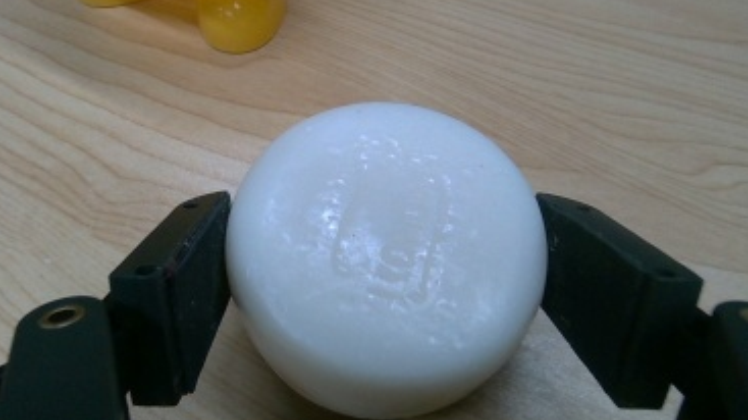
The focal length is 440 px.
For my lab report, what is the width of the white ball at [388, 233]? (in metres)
0.056m.

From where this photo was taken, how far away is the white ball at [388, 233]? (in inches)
2.9in.

